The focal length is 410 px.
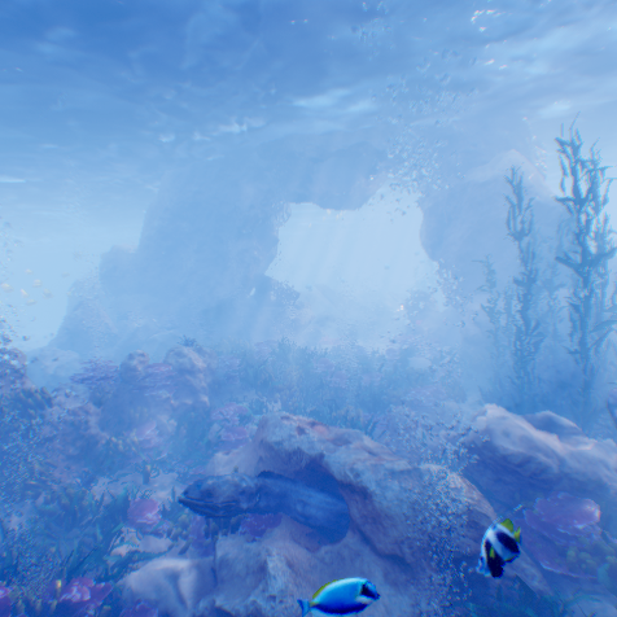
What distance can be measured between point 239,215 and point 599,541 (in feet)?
74.8

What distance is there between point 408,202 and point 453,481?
170ft

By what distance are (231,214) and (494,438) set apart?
2141 cm

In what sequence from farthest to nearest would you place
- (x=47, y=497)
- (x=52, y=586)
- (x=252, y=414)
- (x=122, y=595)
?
(x=252, y=414), (x=47, y=497), (x=122, y=595), (x=52, y=586)

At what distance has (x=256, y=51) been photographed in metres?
13.9

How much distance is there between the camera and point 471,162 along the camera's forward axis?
2349cm

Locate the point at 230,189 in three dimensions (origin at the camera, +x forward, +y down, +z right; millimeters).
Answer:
(25911, -7287, -4921)

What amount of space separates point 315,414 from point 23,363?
918 cm

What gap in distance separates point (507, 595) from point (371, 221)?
7144 centimetres

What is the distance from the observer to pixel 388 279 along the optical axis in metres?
58.7

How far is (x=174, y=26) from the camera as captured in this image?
1203 cm

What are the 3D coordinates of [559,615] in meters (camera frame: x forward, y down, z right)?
(5.94, 4.44, 3.61)

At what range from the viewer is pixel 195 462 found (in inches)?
464

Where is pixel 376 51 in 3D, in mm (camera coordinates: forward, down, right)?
(14805, -8781, 2292)

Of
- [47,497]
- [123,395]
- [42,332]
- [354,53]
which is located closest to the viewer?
[47,497]

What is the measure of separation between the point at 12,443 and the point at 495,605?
11263 mm

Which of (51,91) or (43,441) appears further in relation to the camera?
(51,91)

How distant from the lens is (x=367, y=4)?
12.1 meters

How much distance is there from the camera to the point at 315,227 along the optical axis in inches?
3012

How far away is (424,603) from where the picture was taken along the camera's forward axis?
6.47 meters

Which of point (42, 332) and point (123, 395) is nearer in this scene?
point (123, 395)

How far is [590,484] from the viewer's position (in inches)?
329

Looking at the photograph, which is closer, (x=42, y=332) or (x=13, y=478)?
(x=13, y=478)
